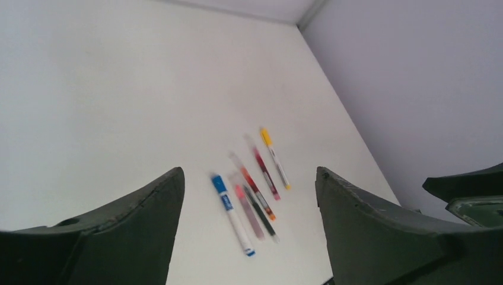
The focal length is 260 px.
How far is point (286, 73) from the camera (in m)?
0.72
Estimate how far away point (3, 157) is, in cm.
32.2
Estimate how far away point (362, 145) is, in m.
0.75
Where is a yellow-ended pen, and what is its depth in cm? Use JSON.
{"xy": [267, 142], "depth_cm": 55.6}
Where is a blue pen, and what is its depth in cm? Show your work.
Location: (217, 181)
Edge pixels: (214, 174), (251, 255)
Span in the image = √((251 − 214)² + (255 − 174)²) = 89 px
Real span ≈ 14.9 cm
Depth = focal length × real span / span in the image = 260 × 14.9 / 89 = 43.5 cm
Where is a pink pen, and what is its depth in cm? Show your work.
Location: (235, 178)
Edge pixels: (233, 174), (262, 239)
Span in the image = √((262 − 233)² + (239 − 174)²) = 71 px
Real span ≈ 12.7 cm
Depth = focal length × real span / span in the image = 260 × 12.7 / 71 = 46.5 cm
